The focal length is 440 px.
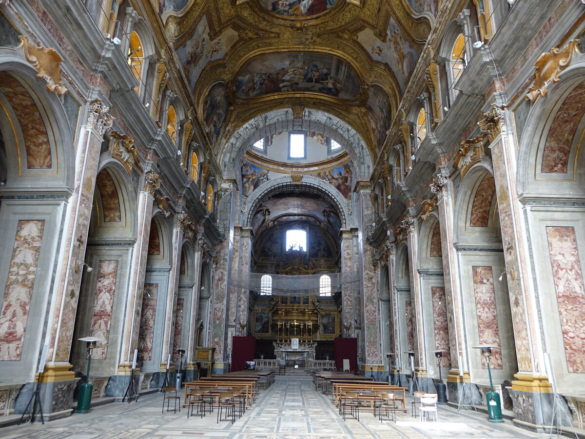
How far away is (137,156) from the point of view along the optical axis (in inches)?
520

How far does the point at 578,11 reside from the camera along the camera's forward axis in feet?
24.3

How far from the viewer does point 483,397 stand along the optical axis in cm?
1129

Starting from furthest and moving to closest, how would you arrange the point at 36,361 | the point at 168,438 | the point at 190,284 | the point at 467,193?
the point at 190,284 → the point at 467,193 → the point at 36,361 → the point at 168,438

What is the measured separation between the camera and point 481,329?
479 inches

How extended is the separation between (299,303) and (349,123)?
23.1 meters

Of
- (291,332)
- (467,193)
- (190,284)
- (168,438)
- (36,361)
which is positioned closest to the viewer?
(168,438)

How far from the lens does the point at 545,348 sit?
8.34 m

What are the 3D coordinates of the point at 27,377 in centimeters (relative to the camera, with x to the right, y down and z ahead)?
(-496, 295, 830)

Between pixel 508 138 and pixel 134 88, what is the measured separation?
9.87 metres

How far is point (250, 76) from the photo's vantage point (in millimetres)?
22422

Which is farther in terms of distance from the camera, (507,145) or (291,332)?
(291,332)

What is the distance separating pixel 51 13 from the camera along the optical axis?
28.4 feet

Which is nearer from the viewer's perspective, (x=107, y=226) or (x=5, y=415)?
(x=5, y=415)

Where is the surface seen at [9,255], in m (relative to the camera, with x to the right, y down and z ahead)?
(-5.78, 0.74, 9.05)

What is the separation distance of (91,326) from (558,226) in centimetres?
1204

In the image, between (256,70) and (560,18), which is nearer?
(560,18)

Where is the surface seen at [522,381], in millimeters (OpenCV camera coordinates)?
(4434, 3117, 8570)

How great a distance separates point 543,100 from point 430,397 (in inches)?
239

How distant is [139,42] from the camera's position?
1359 centimetres

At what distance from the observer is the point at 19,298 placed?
8.75m

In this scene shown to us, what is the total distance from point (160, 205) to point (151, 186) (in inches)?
64.7

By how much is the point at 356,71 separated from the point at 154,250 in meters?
12.4
